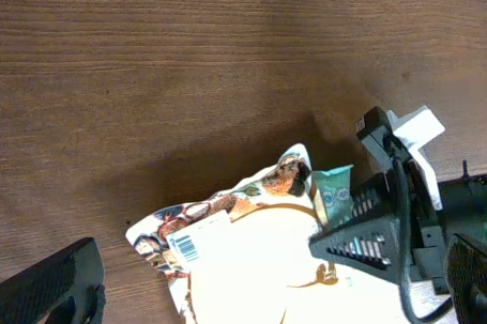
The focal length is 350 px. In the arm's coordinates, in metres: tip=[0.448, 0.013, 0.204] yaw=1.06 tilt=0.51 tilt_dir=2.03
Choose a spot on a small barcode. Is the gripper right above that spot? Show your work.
Small barcode: at (185, 247)
Where the gripper would land: (197, 162)
Gap right in the picture ~ -0.012 m
Gap up in the picture ~ -0.063 m
Picture right, in the arm's axes = (cos(yaw), sin(yaw)) = (cos(1.06), sin(1.06)) = (0.489, 0.872)
Picture up, in the arm's axes = (-sin(yaw), cos(yaw)) = (-0.872, 0.489)
Move = gap right * picture right + gap up * picture up = -0.012 * (0.489, 0.872) + (-0.063) * (-0.872, 0.489) = (0.049, -0.041) m
Goal = tip + move = (0.448, 0.013) + (0.049, -0.041) = (0.497, -0.028) m
Distance to move = sqrt(0.049**2 + (-0.041)**2) = 0.064 m
Lined up (within 0.02 m)? 0.064 >= 0.02, so no
